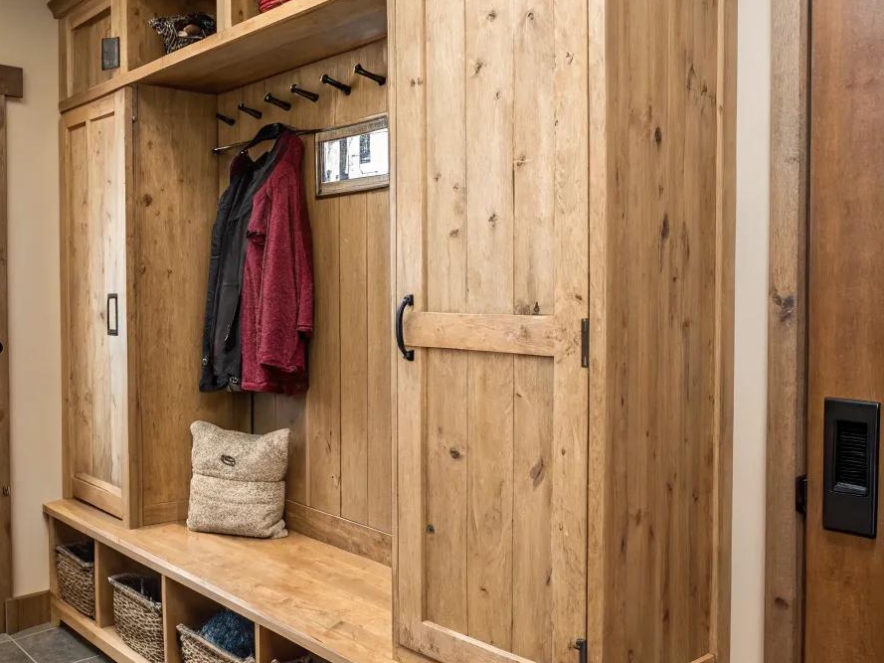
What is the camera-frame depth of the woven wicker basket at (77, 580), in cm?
360.5
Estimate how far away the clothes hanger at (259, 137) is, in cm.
317.6
